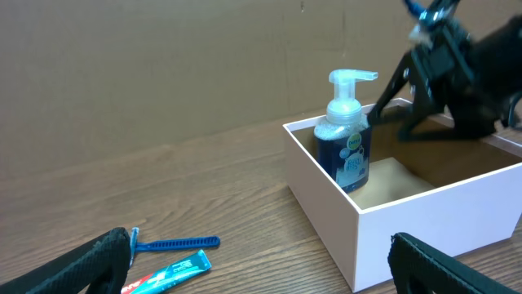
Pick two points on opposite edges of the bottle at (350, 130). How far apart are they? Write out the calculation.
True span ≈ 6.7 cm
Edge pixels: (315, 128), (370, 132)
Span in the image = sqrt((370 - 315)^2 + (132 - 128)^2) = 55 px
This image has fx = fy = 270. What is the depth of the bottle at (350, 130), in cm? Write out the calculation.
Distance = focal length * true span / span in the image = 270 * 6.7 / 55 = 32.9 cm
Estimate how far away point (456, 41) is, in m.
0.217
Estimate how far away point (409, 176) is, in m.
0.388
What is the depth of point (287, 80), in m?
0.612
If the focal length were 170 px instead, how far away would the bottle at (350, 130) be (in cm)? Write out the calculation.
Distance = focal length * true span / span in the image = 170 * 6.7 / 55 = 20.7 cm
